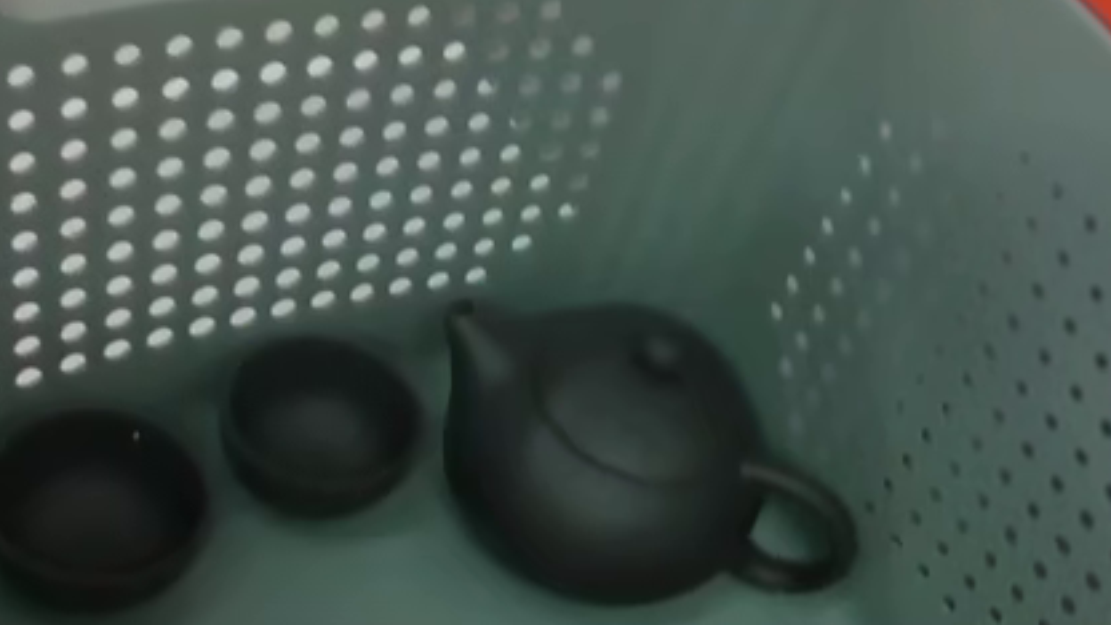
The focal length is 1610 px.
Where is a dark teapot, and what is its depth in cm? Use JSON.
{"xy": [610, 466], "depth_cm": 37.5}
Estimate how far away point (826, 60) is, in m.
0.364
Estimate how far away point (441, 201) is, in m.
0.365
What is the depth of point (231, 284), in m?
0.354
